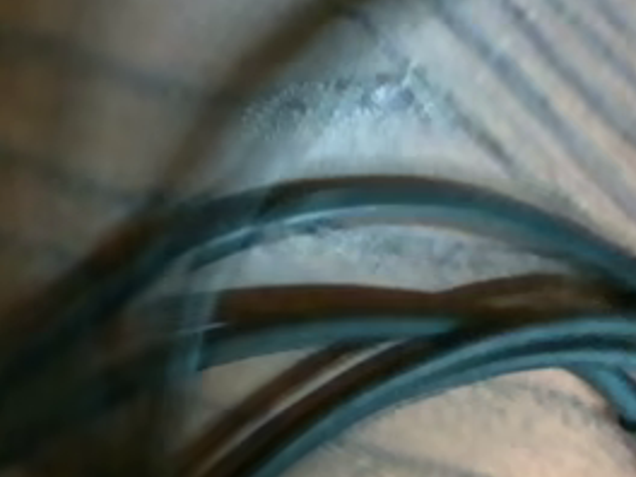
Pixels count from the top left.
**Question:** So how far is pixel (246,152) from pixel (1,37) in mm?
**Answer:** 28 mm

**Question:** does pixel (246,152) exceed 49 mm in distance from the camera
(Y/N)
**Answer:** Y

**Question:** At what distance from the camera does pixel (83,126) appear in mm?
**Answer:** 80 mm

